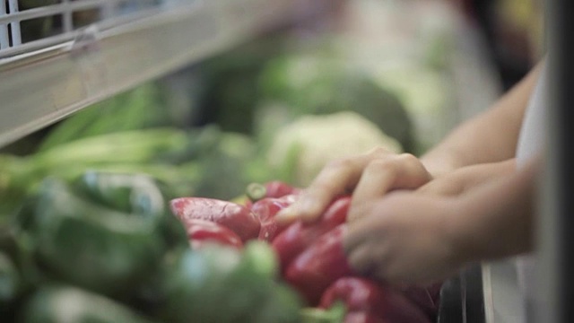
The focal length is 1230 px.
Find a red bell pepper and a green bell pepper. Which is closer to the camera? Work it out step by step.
Red bell pepper: pixel (218, 214), depth ≈ 88.5 cm
Green bell pepper: pixel (102, 231), depth ≈ 77.7 cm
Compare the depths: 77.7 < 88.5
Closer: green bell pepper
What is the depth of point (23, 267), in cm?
78.5
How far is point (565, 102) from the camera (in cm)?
66.9
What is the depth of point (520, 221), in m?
0.76
